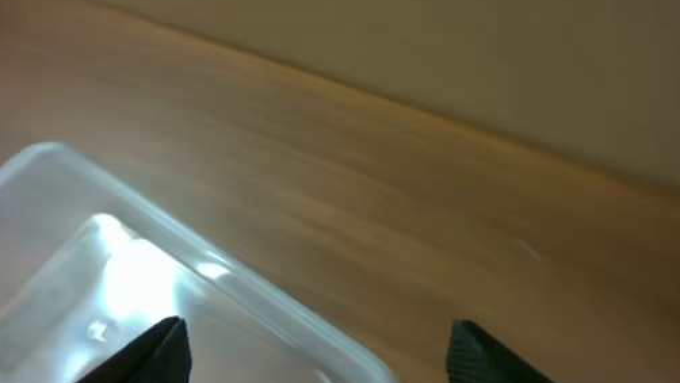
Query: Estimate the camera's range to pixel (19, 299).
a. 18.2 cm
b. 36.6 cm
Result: b
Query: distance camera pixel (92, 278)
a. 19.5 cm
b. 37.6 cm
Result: b
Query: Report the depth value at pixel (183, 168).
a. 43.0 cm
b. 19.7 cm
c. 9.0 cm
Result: a
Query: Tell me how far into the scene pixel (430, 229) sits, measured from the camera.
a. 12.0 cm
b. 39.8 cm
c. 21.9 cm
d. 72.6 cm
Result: b
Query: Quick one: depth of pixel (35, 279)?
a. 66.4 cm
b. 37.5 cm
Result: b
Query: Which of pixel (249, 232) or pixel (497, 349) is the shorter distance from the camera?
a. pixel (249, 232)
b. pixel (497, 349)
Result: b
